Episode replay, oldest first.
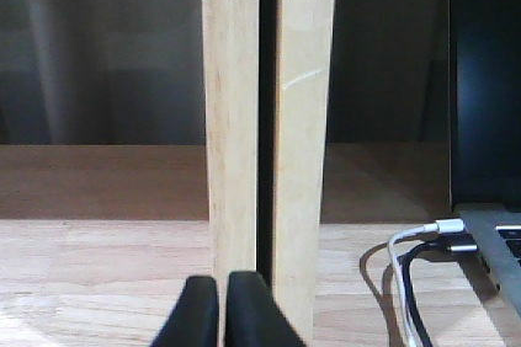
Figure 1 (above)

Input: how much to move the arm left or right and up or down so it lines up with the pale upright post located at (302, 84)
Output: right: 2.8 cm, up: 2.2 cm
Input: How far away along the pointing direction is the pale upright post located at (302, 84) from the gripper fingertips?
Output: 10.1 cm
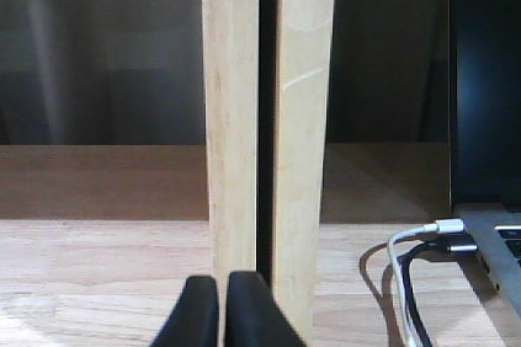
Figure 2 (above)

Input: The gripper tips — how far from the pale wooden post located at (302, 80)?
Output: 10.7 cm
